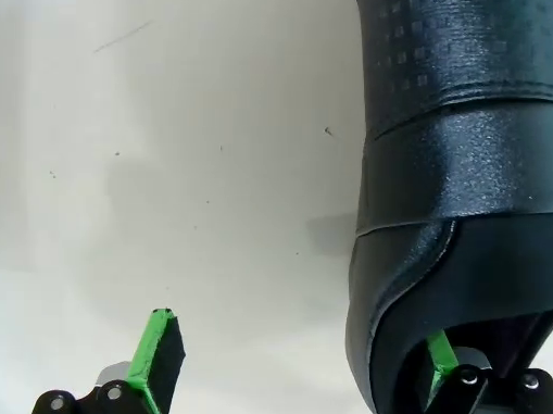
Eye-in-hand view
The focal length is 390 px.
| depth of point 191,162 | 16.2 cm |
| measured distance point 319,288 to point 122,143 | 12.1 cm |
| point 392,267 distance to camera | 9.2 cm |
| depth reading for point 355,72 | 14.1 cm |
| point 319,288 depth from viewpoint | 20.3 cm |
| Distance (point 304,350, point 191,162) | 14.0 cm |
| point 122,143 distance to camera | 15.7 cm |
